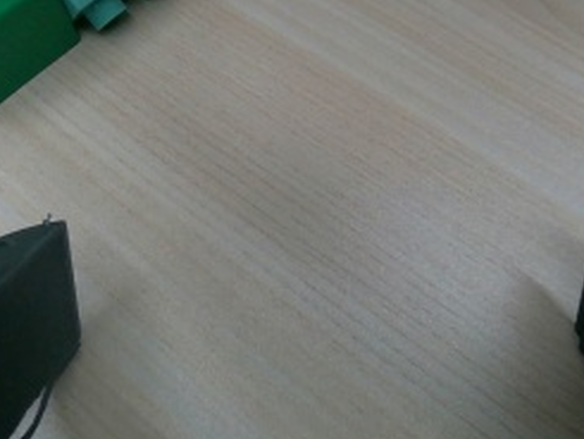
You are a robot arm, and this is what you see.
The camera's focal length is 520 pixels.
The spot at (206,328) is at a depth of 3.8in.
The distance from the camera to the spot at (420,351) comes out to 3.8in.
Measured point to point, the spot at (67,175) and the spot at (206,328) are 1.8in apart.
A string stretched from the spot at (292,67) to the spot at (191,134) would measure 1.2in.
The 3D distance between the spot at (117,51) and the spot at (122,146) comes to 1.1in.
